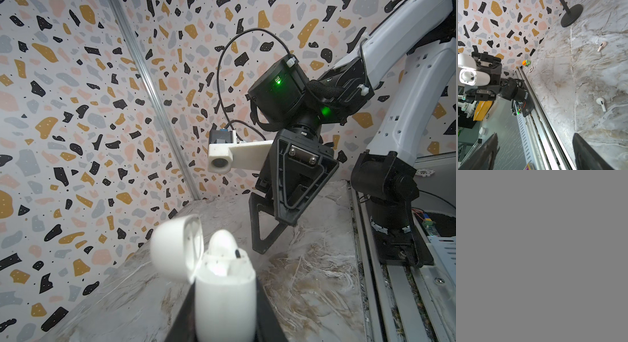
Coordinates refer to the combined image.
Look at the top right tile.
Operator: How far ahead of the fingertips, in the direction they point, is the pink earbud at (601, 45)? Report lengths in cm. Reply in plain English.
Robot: I'd say 24 centimetres.
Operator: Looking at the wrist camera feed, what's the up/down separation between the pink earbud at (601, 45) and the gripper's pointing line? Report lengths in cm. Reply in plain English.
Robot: Move 5 centimetres up.
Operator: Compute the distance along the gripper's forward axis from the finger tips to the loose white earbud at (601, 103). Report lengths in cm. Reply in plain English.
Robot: Approx. 12 centimetres.
